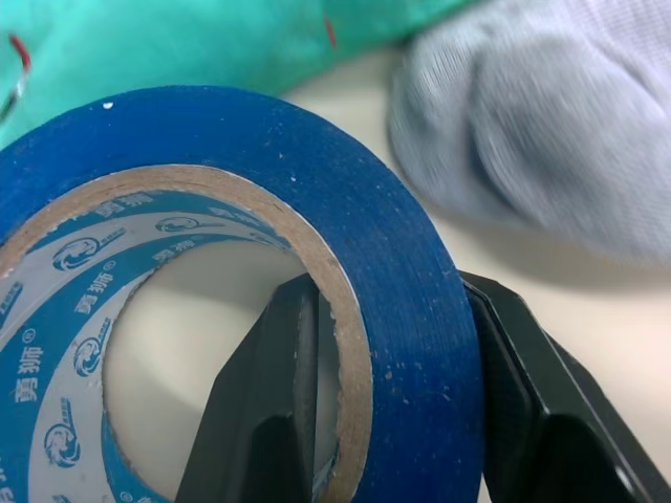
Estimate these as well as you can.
Query: Which is nearest the camera out of the surface at (x=563, y=227) and the surface at (x=474, y=326)?
Result: The surface at (x=474, y=326)
Query: Measure how far the surface at (x=486, y=484) and the surface at (x=413, y=397) are from each other. Roughly is fine.
Result: Approximately 21 millimetres
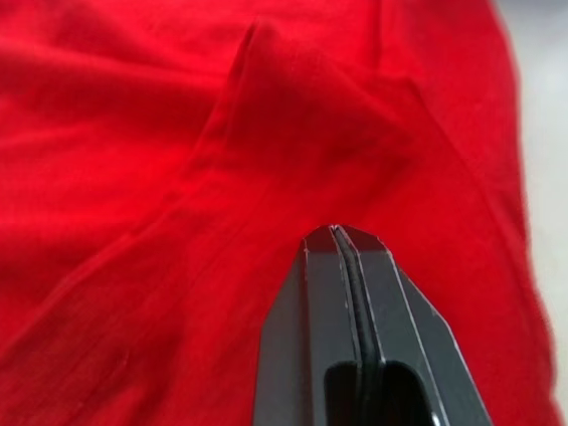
Query: Which is nearest the camera out of the surface at (x=195, y=354) and the surface at (x=383, y=162)?
Result: The surface at (x=195, y=354)
Query: Measure how far the surface at (x=383, y=162) and the surface at (x=215, y=350) are from each other. Roughly is fine.
Result: Approximately 66 millimetres
